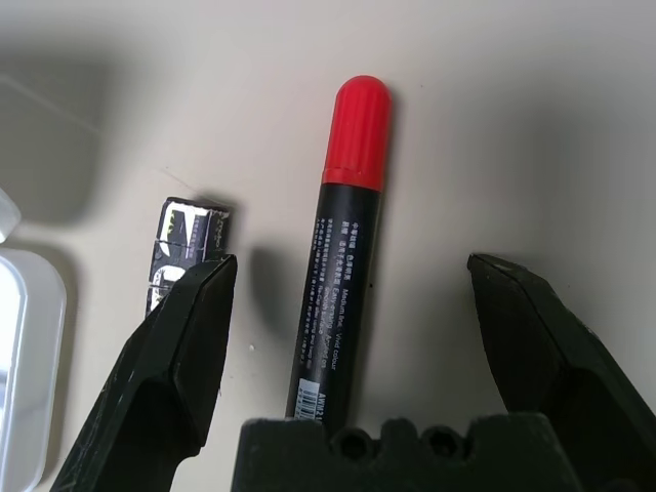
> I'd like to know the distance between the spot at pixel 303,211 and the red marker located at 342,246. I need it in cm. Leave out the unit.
2.0
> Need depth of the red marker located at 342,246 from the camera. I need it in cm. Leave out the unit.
11.6
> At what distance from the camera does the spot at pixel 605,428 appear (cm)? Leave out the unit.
6.9
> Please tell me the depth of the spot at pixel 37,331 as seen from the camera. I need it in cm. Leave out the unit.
13.0
